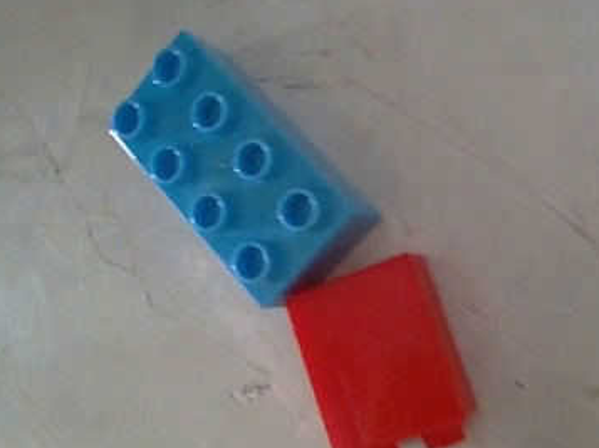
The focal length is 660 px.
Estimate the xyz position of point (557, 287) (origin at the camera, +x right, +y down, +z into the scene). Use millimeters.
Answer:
(57, 14, 140)

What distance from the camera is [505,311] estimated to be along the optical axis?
0.14 meters

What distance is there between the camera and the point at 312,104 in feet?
0.55

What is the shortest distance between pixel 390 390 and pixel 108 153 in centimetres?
10.8

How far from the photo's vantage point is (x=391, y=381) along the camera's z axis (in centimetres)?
13.9

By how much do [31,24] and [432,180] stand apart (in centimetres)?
13.5

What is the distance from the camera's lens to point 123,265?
0.19 m

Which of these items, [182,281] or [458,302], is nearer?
[458,302]

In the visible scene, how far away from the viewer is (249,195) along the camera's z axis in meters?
0.15

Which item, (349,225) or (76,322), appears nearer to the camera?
(349,225)

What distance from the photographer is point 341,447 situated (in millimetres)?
143

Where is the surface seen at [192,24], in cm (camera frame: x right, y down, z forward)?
(-2.8, -5.4, 18.6)

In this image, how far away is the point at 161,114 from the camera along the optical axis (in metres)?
0.17

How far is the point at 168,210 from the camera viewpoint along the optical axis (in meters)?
0.19

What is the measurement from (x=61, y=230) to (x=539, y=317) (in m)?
0.14

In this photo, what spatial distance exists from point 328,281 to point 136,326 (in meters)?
0.06

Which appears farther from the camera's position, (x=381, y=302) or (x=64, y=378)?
(x=64, y=378)

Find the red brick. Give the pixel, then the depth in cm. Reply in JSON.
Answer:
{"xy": [380, 356], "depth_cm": 14.1}
